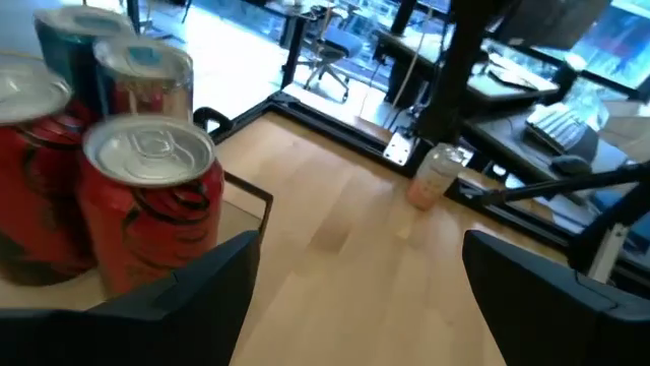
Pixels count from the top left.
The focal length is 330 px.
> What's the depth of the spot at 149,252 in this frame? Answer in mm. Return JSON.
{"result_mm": 182}
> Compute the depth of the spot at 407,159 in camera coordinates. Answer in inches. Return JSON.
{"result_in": 29.1}
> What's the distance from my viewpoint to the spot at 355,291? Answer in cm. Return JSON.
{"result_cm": 45.9}
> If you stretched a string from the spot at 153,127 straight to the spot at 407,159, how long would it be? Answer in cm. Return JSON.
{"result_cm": 63.1}
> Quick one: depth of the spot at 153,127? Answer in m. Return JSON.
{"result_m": 0.168}
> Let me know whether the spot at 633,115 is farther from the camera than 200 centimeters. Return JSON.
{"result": true}
